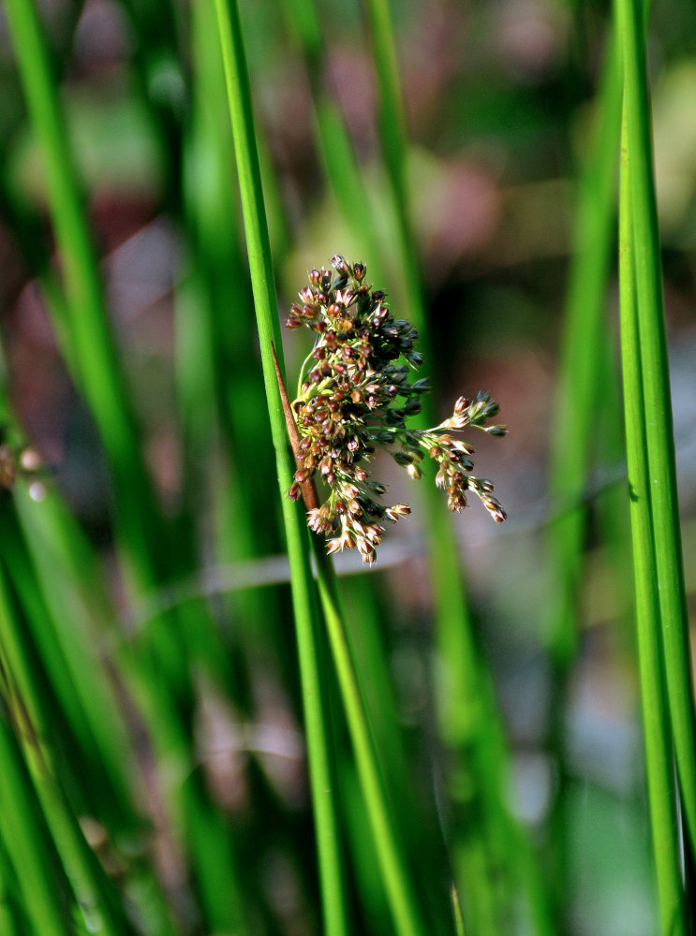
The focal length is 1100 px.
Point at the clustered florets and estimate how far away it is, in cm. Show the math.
Position in the image: (371, 410)
Endpoints: (332, 261), (399, 517)
Size in the image = sqrt((399 - 332)^2 + (517 - 261)^2) = 265 px
True size: about 3.3 cm
Distance = focal length * true size / size in the image = 1100 * 3.3 / 265 = 13.7 cm
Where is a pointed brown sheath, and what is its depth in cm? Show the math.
Position in the image: (295, 437)
Endpoints: (271, 342), (312, 508)
Size in the image = sqrt((312 - 271)^2 + (508 - 342)^2) = 171 px
True size: about 2.1 cm
Distance = focal length * true size / size in the image = 1100 * 2.1 / 171 = 13.5 cm
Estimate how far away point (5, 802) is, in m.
0.150
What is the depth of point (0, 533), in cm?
20.0
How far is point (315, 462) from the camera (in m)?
0.133
